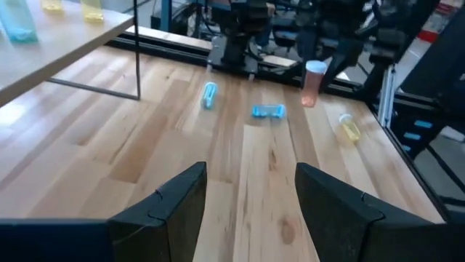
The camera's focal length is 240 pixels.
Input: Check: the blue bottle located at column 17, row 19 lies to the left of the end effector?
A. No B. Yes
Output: B
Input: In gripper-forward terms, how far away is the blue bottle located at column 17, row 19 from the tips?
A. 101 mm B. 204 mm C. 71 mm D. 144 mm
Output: D
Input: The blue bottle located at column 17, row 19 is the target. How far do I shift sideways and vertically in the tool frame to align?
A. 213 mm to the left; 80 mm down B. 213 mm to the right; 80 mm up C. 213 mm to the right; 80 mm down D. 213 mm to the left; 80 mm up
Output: D
